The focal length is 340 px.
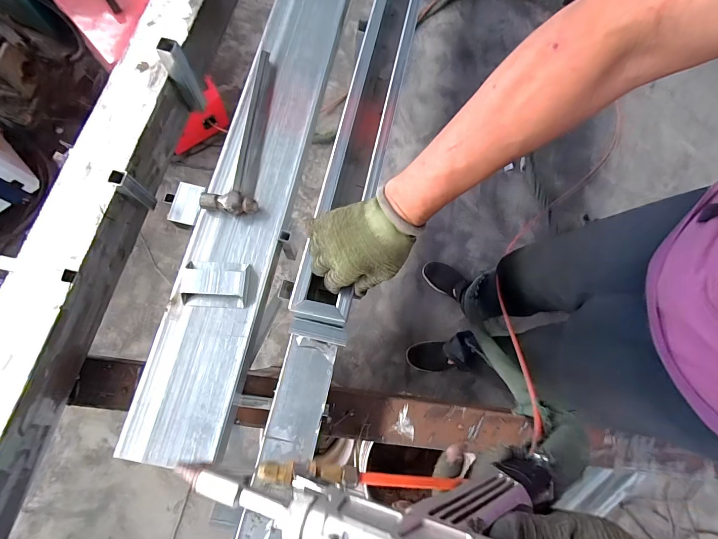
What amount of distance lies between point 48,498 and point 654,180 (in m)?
2.644

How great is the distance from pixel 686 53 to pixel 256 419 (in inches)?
26.67

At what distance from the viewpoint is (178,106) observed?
25.78 inches

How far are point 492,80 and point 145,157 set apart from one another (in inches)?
23.12

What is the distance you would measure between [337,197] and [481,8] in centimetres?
177.2

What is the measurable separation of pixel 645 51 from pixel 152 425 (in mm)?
716

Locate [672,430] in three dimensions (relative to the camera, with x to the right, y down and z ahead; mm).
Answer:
(431, 221, 463)

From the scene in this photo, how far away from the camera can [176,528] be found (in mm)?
1076

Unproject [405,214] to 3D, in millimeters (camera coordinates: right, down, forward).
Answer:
(51, -61, 375)

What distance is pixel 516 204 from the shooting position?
1.469 meters

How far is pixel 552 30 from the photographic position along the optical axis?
280mm

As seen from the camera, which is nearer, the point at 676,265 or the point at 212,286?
the point at 676,265

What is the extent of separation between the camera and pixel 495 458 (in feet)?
0.989

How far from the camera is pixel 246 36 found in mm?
1491

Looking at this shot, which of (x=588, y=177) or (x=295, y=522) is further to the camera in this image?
(x=588, y=177)

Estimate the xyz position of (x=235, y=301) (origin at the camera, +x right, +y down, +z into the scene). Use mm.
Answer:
(-207, 54, 567)

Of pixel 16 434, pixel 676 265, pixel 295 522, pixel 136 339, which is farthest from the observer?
pixel 136 339

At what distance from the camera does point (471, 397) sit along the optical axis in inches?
50.60

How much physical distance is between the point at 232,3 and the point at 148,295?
94.6 centimetres

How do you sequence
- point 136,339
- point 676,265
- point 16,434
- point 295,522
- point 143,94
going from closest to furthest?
point 295,522, point 676,265, point 16,434, point 143,94, point 136,339

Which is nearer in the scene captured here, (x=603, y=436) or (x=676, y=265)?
(x=676, y=265)

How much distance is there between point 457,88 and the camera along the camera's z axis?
156.4 cm

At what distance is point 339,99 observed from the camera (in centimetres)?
149.7
